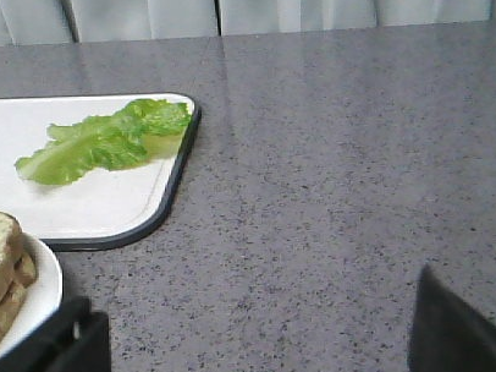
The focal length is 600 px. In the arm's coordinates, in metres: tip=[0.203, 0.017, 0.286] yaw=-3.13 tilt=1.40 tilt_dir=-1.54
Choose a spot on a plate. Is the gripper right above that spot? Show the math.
Plate: pixel (43, 300)
Where the gripper would land: below the image
Error right in the image ≈ -0.145 m
Error up in the image ≈ 0.192 m
Image right, in the arm's axes = (cos(yaw), sin(yaw)) = (cos(-3.13), sin(-3.13)) = (-1.000, -0.012)
Image up, in the arm's axes = (-sin(yaw), cos(yaw)) = (0.012, -1.000)
Move = error right × image right + error up × image up = -0.145 × (-1.000, -0.012) + 0.192 × (0.012, -1.000) = (0.147, -0.190) m
Goal = tip + move = (0.203, 0.017) + (0.147, -0.190) = (0.350, -0.173) m
Length of the move = √(0.147² + (-0.190)²) = 0.240 m
Lined up (within 0.02 m)? 0.240 ≥ 0.02, so no
